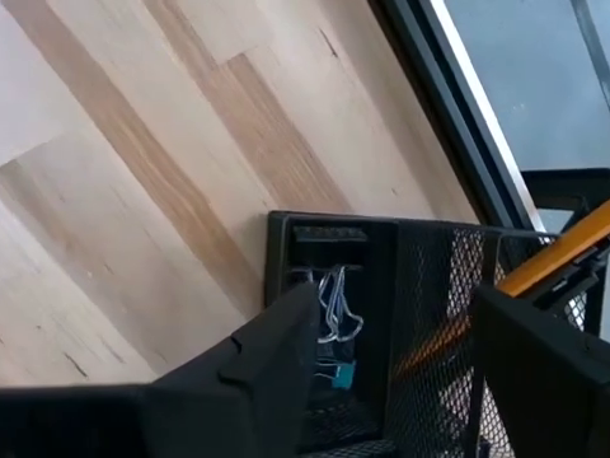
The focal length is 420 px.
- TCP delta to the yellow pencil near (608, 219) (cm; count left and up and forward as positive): (-7, 1, 3)
